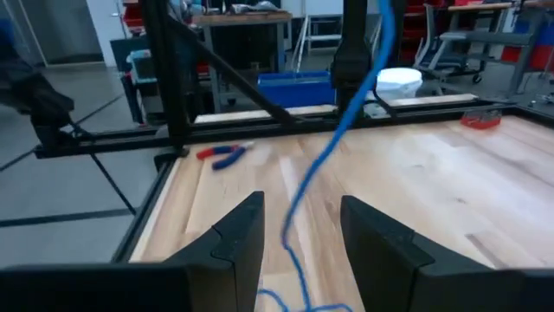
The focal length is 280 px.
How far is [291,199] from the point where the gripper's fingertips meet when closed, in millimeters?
271

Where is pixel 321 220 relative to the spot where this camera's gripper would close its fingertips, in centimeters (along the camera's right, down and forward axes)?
(4.1, 5.7, 22.7)

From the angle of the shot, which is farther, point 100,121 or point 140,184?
point 100,121

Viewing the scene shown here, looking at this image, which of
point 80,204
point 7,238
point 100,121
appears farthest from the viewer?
point 100,121

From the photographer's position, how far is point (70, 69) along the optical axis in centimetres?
527.9

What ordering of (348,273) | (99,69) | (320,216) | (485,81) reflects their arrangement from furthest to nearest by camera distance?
(99,69)
(485,81)
(320,216)
(348,273)

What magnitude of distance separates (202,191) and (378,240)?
14.29 inches

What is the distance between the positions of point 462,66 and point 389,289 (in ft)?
12.966

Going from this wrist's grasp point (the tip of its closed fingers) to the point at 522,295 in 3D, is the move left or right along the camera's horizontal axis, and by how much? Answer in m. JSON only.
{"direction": "right", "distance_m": 0.022}

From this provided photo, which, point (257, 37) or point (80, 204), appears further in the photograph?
point (257, 37)

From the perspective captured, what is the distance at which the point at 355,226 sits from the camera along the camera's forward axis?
0.089 metres

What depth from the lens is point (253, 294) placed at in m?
0.084

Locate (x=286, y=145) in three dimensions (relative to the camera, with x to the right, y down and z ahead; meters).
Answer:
(0.015, -0.023, 0.534)

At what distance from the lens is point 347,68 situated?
530 mm

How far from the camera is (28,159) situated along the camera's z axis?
2311 mm

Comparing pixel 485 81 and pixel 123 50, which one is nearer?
pixel 123 50

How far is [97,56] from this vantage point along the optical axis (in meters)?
5.121

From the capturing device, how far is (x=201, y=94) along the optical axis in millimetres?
2385

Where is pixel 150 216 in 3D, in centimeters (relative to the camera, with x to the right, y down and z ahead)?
(-16.6, 7.6, 36.2)

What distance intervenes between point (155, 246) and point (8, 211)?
2.019m

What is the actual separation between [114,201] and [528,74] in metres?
3.818

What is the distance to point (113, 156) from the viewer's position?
7.447 feet

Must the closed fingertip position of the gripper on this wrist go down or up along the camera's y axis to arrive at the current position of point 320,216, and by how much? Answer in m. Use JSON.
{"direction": "down", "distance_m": 0.054}

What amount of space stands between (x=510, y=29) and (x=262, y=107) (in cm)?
357.7

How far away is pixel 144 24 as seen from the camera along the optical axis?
0.463 m

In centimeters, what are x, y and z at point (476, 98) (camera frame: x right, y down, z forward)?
(47.1, -14.0, 66.0)

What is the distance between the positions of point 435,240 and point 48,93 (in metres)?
0.651
